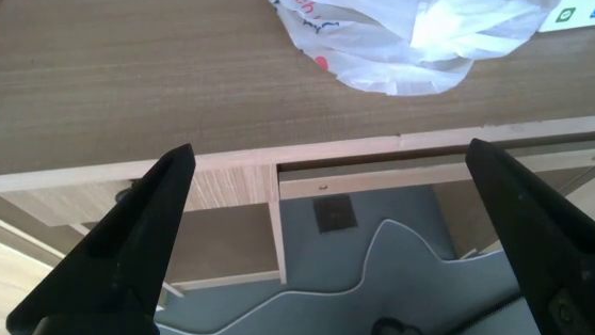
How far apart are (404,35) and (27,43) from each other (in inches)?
16.62

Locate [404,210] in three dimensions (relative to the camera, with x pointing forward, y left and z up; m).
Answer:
(1.106, -0.347, -0.139)

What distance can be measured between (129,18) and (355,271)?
84.5 cm

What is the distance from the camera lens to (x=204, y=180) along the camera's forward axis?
0.40m

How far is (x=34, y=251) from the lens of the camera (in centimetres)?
45.1

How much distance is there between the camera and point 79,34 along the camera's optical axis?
0.41 m

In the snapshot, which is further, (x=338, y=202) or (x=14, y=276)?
(x=338, y=202)

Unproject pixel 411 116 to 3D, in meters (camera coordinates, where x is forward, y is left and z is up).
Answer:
(0.354, -0.118, 0.051)

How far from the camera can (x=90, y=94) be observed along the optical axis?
1.188 ft

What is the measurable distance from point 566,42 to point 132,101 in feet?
1.62

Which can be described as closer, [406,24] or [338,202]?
[406,24]

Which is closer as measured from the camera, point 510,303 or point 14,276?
point 14,276

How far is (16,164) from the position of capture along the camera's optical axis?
31.7cm

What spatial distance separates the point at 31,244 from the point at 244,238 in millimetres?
495

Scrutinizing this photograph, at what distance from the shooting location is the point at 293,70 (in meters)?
0.38

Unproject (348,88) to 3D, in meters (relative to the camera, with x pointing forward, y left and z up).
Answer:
(0.373, -0.056, 0.085)

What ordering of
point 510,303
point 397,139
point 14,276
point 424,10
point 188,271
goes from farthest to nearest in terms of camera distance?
point 510,303
point 188,271
point 14,276
point 397,139
point 424,10

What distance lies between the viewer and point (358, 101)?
36.3 cm

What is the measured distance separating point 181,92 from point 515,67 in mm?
367

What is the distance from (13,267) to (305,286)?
2.260 ft

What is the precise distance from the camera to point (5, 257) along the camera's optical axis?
435 millimetres

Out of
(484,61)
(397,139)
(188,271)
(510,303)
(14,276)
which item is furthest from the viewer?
(510,303)

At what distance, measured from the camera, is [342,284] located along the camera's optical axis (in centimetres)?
98.6
